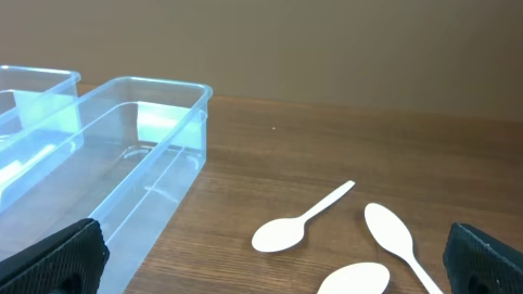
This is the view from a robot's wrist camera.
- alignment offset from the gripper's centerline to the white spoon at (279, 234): 0.3 cm right and 17.9 cm down
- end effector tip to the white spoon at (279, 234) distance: 25.8 cm
